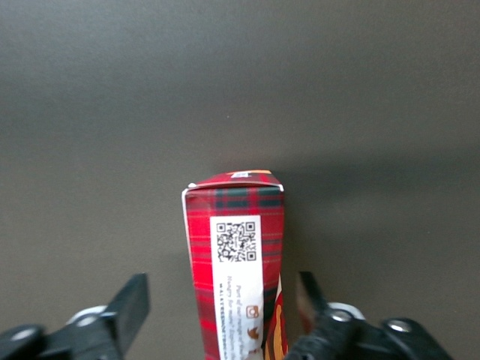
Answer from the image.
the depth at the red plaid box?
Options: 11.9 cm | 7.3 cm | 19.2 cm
11.9 cm
